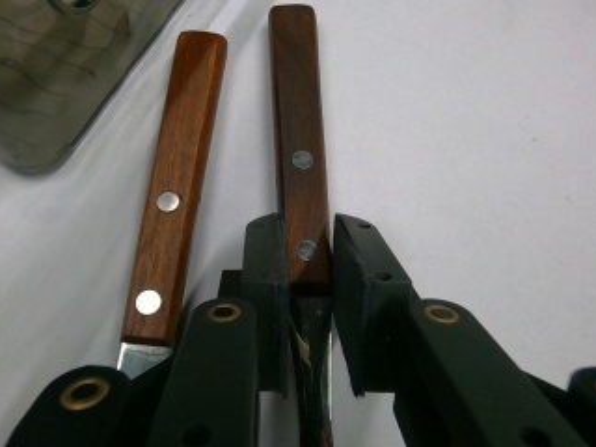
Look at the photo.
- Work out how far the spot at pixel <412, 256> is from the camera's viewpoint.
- 11.9 cm.
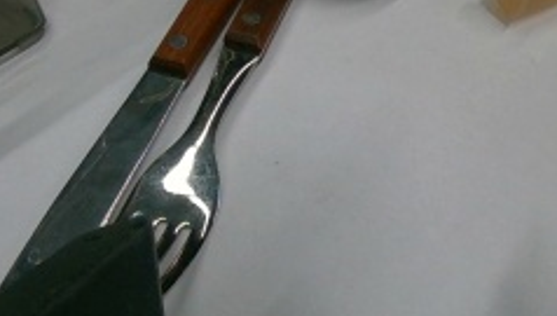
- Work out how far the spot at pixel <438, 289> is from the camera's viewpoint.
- 12.8 cm.
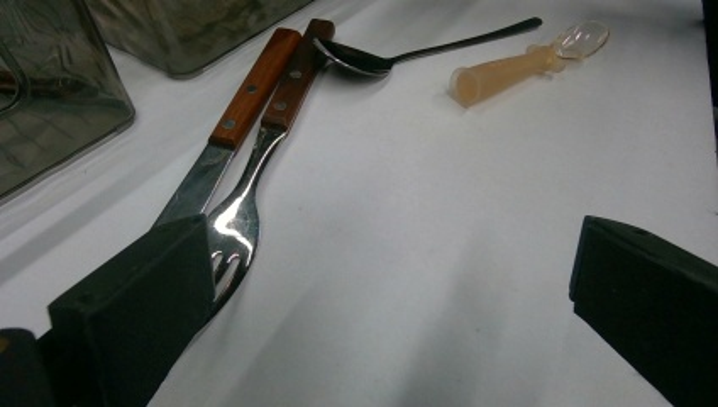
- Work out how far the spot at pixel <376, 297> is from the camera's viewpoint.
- 13.4 cm.
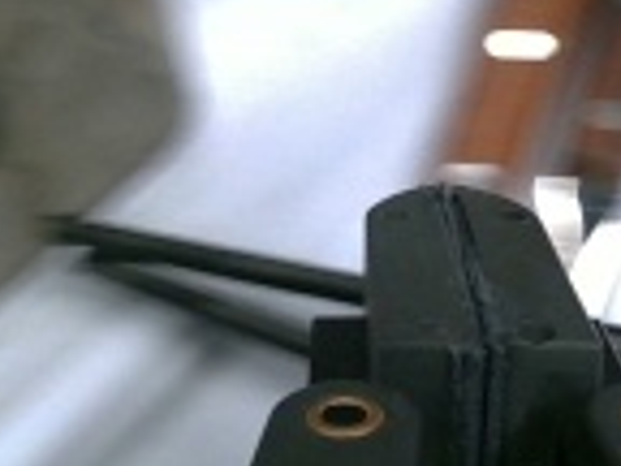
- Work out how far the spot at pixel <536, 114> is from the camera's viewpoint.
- 15.0 cm.
